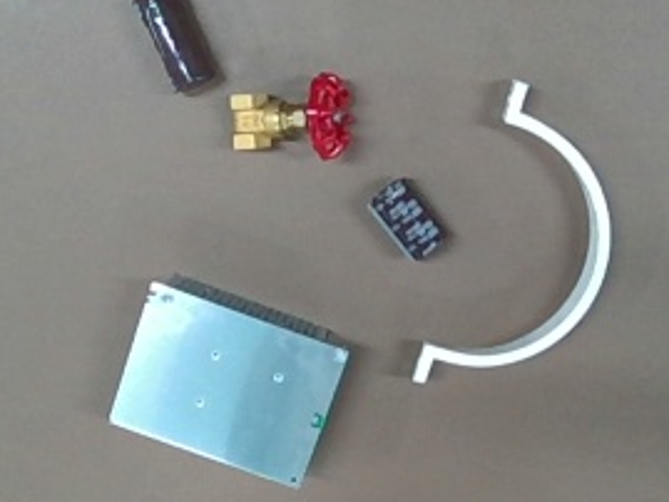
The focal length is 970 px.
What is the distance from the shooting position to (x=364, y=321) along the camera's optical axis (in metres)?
0.632

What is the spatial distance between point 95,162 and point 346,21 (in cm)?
18.5

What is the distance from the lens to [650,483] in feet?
2.099

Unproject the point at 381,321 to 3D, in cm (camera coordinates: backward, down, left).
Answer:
(-63.1, 4.6, -3.1)

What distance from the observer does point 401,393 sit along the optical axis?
63.9cm

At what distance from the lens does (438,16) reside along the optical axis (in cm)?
59.6

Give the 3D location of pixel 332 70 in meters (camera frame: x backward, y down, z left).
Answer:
(-0.605, -0.113, 0.001)

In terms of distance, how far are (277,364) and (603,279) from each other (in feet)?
0.706

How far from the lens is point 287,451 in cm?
61.1

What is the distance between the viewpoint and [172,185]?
0.624 metres

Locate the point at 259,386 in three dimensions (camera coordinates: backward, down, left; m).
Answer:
(-0.605, 0.085, 0.047)

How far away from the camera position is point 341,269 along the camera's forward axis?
0.627 meters

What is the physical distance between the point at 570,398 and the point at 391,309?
13.2cm

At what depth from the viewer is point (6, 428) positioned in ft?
2.157

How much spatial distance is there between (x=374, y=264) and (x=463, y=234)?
0.199ft

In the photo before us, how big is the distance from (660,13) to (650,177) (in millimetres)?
101

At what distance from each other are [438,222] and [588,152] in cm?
10.3

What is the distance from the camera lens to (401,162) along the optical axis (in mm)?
613
